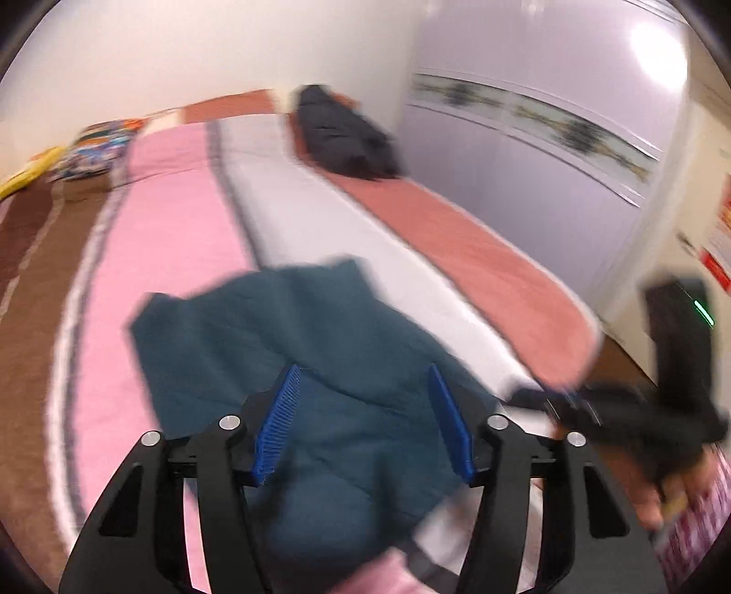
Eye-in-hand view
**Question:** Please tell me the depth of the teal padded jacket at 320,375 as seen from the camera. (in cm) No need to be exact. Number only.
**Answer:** 28

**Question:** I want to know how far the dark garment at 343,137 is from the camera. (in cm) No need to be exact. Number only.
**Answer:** 87

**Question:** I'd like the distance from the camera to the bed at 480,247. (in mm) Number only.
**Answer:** 642

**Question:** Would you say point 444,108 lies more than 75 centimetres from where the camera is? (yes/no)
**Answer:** Yes.

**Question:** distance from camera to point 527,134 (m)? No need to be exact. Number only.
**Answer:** 1.01

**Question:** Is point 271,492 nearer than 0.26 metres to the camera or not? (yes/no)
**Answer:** Yes.

